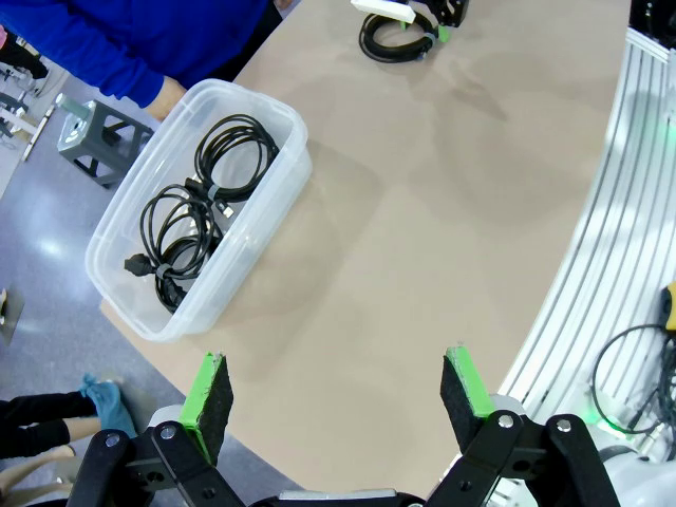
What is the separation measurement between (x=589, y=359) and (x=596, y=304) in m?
0.091

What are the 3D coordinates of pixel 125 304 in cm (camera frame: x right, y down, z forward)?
(-28.4, 5.9, 45.8)

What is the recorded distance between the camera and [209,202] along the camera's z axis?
505mm

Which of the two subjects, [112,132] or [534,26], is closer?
[534,26]

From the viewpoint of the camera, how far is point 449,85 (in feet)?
1.700

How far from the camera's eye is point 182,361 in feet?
1.712

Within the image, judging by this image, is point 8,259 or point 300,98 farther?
point 8,259

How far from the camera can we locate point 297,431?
46.2cm

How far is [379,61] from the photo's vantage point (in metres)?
0.556

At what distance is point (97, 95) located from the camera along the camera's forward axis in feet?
6.907

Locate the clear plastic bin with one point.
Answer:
(280, 174)

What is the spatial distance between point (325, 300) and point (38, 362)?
227.0cm

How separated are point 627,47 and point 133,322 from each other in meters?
1.087

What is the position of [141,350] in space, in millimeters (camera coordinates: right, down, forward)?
(-312, 143, 544)

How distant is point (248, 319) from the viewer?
0.511 meters

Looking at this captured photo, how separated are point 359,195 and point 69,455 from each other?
2150mm

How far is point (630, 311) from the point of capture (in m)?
0.508
